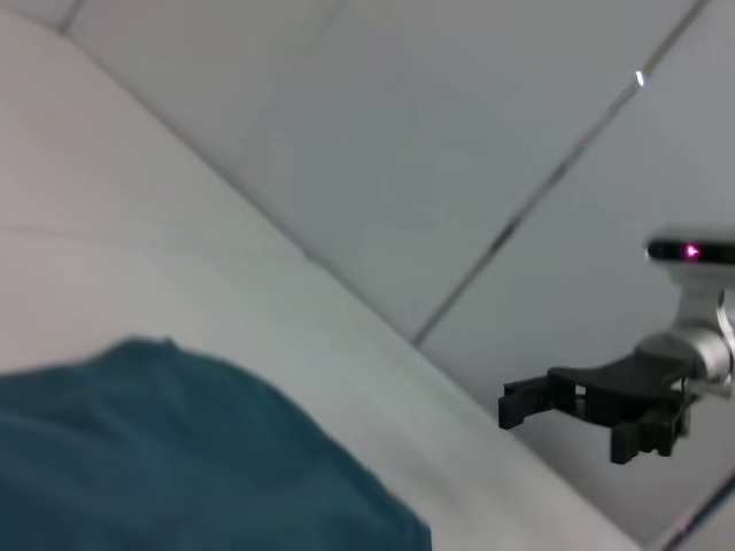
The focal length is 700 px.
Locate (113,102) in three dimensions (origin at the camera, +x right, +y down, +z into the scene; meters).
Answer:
(-0.332, -0.239, 0.951)

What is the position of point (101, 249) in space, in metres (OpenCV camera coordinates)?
(-0.206, -0.024, 0.562)

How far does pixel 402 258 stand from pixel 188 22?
1.572 ft

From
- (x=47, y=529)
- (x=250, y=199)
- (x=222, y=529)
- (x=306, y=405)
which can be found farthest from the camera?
(x=250, y=199)

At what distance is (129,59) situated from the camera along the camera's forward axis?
1.07 metres

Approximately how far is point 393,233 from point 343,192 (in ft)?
0.30

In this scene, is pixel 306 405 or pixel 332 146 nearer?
pixel 306 405

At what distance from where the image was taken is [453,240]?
0.88 meters

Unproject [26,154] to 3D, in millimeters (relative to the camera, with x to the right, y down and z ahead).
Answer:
(-295, -112, 627)

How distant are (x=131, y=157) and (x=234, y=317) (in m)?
0.30

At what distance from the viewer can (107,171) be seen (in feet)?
2.37

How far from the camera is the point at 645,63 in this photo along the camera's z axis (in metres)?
0.78

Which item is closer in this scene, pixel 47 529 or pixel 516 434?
pixel 47 529

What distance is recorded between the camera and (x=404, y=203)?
90.3 centimetres

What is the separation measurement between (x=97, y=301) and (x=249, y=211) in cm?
46.7

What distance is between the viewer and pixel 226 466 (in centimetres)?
41.9

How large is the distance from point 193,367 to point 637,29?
61.5 centimetres

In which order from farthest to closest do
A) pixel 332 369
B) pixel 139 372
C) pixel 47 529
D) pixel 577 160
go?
pixel 577 160 → pixel 332 369 → pixel 139 372 → pixel 47 529

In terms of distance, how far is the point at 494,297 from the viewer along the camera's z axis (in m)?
0.86

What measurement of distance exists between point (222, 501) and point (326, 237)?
589 mm

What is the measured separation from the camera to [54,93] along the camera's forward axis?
32.39 inches

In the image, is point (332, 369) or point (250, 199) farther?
point (250, 199)

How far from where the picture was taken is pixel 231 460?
0.43 m
